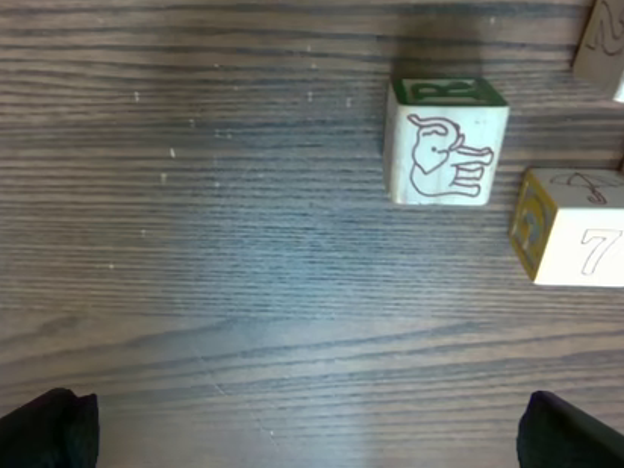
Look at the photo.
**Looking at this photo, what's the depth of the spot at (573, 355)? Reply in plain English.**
Close to 22.0 centimetres.

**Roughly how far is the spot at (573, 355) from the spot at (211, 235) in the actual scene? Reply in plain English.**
roughly 16.6 centimetres

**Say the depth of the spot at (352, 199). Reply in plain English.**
The spot at (352, 199) sits about 18.4 centimetres away.

